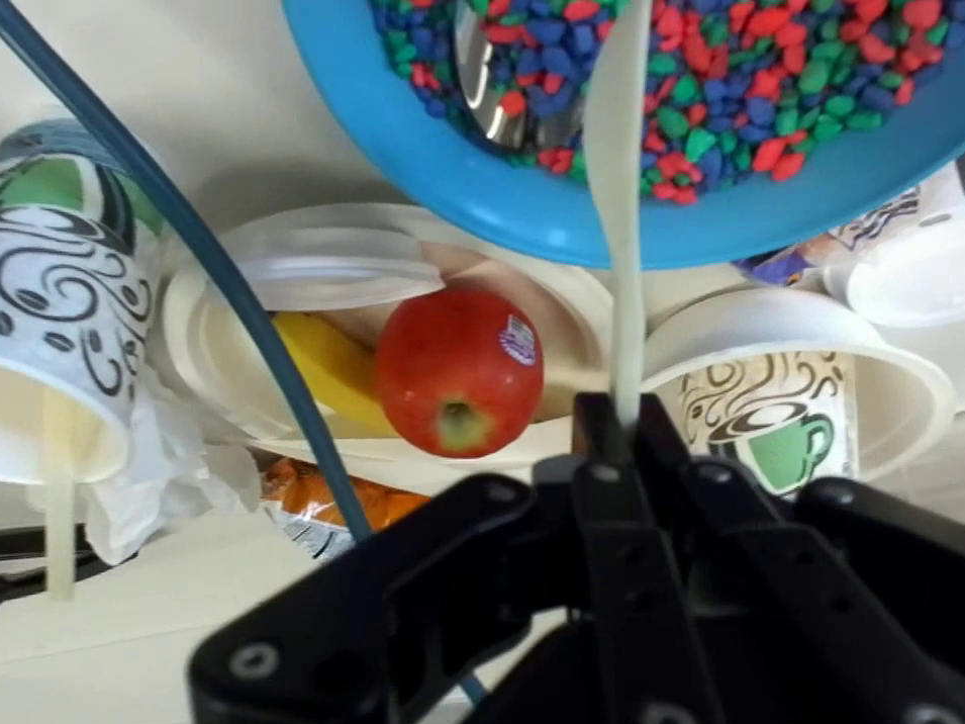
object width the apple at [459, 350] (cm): 7.1
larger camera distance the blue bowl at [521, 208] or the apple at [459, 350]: apple
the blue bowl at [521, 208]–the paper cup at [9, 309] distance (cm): 15.0
